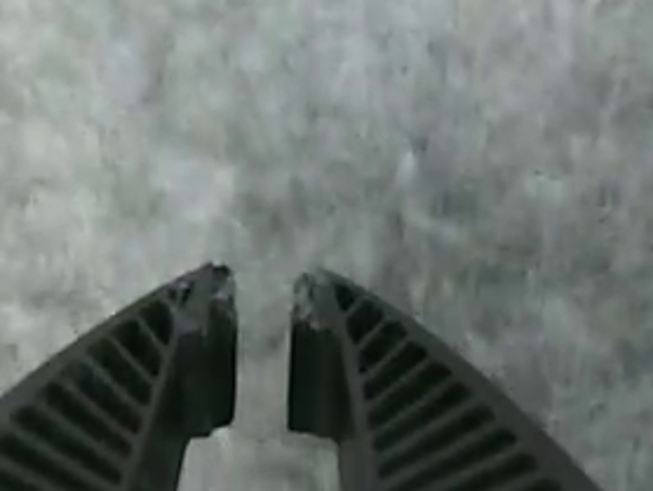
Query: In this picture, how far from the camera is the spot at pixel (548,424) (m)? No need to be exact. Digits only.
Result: 0.14
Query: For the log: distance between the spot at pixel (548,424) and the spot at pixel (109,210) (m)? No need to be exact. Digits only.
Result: 0.06
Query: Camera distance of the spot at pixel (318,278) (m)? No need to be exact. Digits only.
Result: 0.14
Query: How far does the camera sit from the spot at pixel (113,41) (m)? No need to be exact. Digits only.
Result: 0.14
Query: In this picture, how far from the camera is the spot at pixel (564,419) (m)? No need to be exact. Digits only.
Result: 0.14
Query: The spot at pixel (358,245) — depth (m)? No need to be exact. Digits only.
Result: 0.14
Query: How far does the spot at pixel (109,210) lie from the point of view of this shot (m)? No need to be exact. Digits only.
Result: 0.14
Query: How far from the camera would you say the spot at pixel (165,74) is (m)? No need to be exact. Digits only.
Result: 0.14
